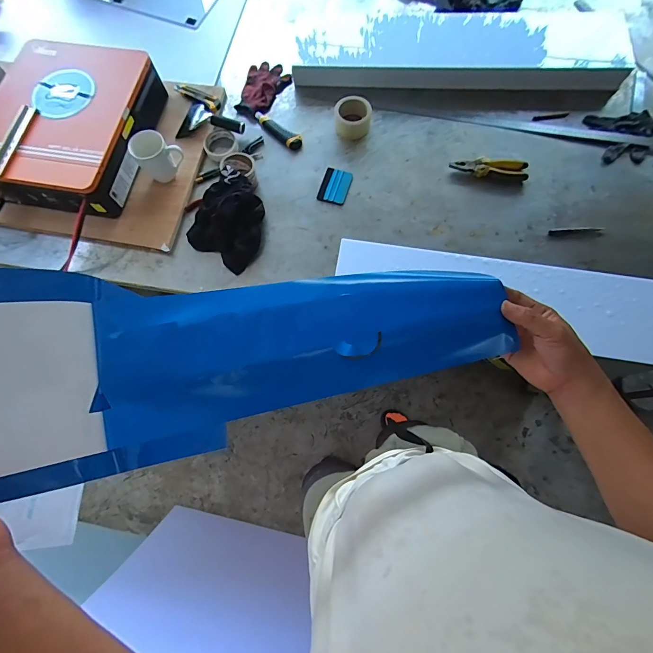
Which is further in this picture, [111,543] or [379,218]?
[111,543]

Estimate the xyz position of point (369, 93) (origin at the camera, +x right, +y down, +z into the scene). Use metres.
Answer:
(0.121, -0.655, 0.999)

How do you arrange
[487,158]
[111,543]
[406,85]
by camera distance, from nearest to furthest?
1. [487,158]
2. [406,85]
3. [111,543]

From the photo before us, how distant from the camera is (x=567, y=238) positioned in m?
0.844

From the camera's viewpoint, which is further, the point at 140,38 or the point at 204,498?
the point at 204,498

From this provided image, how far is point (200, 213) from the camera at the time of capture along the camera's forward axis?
85.9cm

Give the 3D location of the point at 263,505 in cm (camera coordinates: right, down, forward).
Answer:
(-25.1, 70.9, 139.8)

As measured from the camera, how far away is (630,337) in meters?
0.771

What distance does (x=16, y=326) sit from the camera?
0.317m

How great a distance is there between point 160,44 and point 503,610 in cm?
146.5

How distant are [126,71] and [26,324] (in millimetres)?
858

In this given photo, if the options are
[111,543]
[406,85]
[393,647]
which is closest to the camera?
[393,647]

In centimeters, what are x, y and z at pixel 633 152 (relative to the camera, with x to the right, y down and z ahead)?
(77.4, -43.9, 89.4)

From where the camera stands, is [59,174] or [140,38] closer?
[59,174]

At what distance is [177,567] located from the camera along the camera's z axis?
1.126 metres

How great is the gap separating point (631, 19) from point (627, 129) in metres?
0.373

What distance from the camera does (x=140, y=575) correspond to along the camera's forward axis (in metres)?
1.072

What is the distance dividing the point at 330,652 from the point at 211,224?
80.4cm

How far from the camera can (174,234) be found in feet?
2.884

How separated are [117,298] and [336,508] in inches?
16.68

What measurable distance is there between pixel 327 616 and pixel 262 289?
0.319 meters

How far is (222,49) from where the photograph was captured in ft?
3.451

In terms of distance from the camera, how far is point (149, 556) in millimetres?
1137
